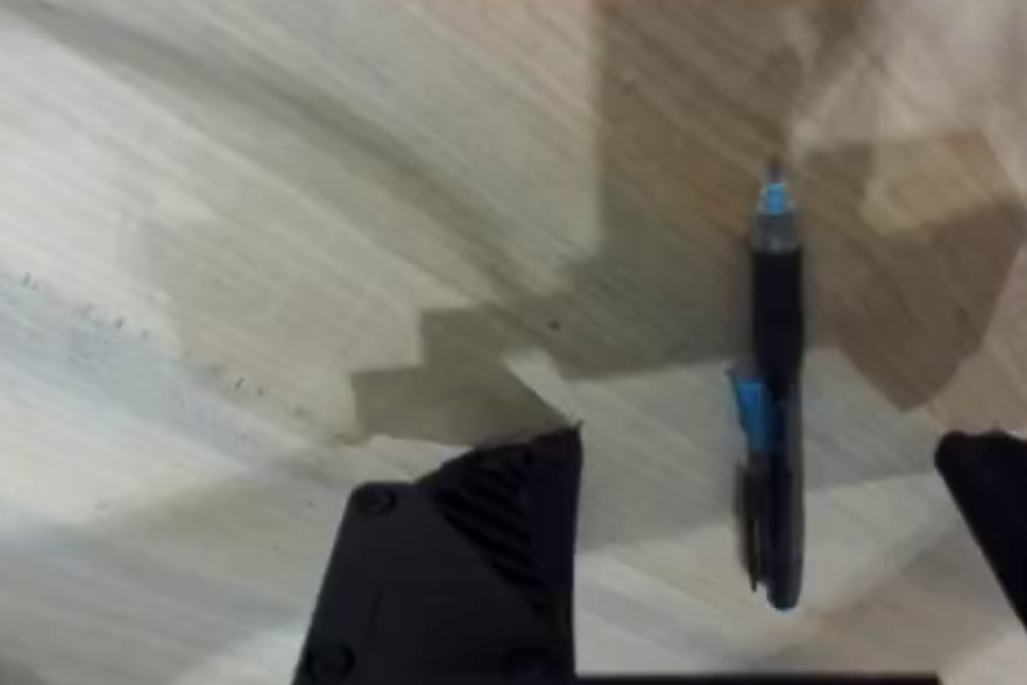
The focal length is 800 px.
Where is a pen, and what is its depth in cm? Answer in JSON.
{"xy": [774, 387], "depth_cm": 19.5}
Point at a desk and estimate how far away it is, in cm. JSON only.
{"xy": [142, 255], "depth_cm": 15.7}
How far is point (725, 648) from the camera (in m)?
0.274
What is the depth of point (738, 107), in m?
0.159
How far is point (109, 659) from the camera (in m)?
0.227
